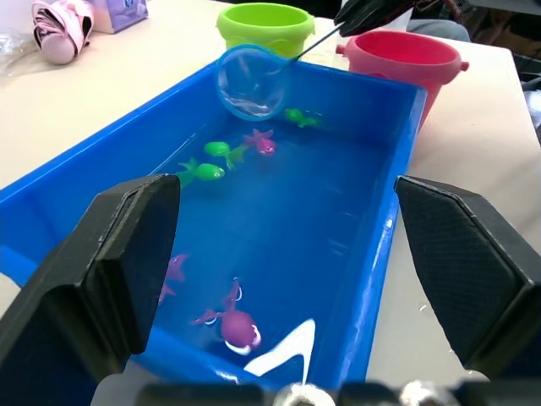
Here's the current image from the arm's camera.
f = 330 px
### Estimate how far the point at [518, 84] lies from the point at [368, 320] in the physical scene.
55.9 cm

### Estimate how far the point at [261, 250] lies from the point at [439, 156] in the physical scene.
24.7 cm

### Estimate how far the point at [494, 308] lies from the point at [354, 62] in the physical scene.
30.6 cm

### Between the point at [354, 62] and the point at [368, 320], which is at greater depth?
The point at [354, 62]

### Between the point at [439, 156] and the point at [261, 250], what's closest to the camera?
The point at [261, 250]

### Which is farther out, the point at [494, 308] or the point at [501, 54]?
The point at [501, 54]

